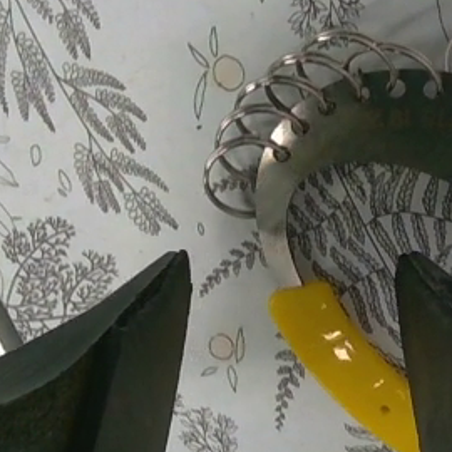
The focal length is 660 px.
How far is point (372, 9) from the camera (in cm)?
15.1
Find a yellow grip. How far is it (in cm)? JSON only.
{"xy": [308, 313], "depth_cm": 16.7}
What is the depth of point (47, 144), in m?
0.173
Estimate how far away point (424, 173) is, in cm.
15.2
